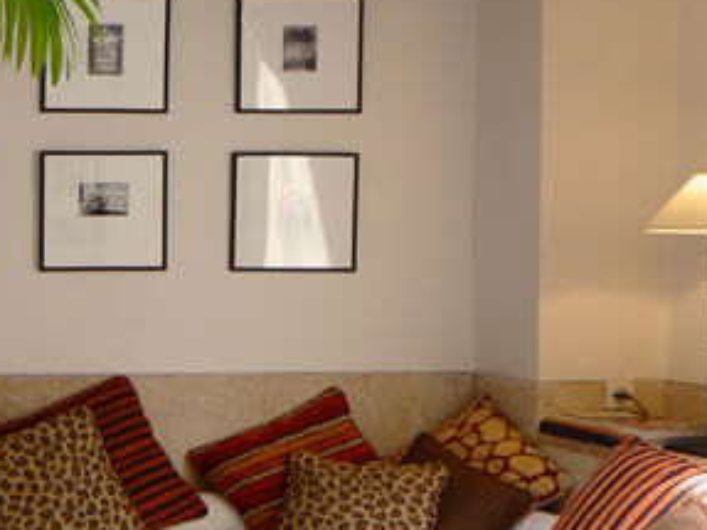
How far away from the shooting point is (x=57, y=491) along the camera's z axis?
525cm

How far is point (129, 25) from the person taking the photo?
18.8 feet

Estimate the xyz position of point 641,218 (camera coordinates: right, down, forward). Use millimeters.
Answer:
(907, -149, 5748)

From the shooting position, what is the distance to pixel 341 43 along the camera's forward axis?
5893mm

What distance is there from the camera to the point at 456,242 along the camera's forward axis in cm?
603

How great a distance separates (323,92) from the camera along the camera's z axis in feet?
19.3

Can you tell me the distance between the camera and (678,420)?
5621 millimetres

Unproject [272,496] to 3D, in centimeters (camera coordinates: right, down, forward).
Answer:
(-25, 72, 558)

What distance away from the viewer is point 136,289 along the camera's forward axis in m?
5.78

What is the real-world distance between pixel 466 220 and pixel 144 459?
136 cm

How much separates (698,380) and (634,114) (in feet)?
2.79

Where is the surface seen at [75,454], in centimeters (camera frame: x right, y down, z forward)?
(-83, 56, 533)

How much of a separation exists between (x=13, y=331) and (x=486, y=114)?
1694 millimetres

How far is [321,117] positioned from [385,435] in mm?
1066

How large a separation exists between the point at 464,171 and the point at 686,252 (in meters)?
0.79

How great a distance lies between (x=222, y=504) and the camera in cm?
563

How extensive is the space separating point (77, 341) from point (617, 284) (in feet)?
5.64

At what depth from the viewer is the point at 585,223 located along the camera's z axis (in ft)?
18.6
